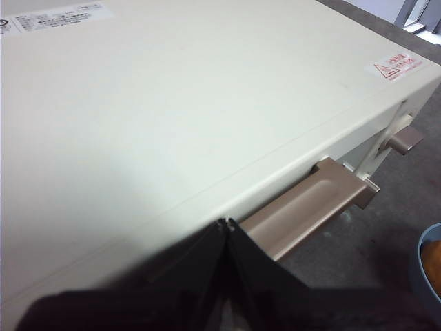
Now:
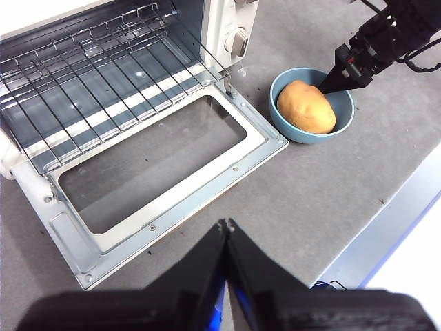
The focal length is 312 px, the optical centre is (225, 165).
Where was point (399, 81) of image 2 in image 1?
out of view
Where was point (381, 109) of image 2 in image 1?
out of view
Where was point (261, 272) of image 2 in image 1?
on the gripper
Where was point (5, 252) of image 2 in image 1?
out of view
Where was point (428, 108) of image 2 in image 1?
out of view
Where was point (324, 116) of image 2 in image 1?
out of view
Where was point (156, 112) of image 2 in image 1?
hidden
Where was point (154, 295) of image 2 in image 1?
on the gripper
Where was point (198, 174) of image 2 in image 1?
out of view
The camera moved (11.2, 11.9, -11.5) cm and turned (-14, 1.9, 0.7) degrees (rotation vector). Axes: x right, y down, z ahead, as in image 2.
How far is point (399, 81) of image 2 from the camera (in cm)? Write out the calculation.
Match in image 1: out of view, so can't triangulate
Estimated depth ~ 56.3 cm
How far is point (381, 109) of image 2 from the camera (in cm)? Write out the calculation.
Match in image 1: out of view, so can't triangulate
Estimated depth ~ 52.6 cm
